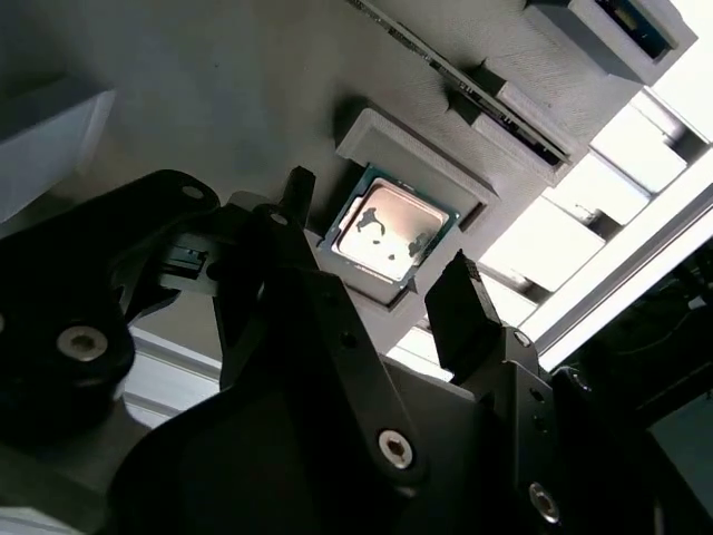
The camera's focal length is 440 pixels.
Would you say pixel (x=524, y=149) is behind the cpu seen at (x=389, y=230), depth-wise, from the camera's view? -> no
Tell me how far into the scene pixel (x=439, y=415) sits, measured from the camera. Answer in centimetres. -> 8.3 centimetres
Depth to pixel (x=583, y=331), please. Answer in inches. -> 8.3 inches
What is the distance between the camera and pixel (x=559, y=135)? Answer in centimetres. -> 12.8 centimetres
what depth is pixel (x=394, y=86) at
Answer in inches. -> 5.6 inches
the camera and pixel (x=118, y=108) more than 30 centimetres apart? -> no
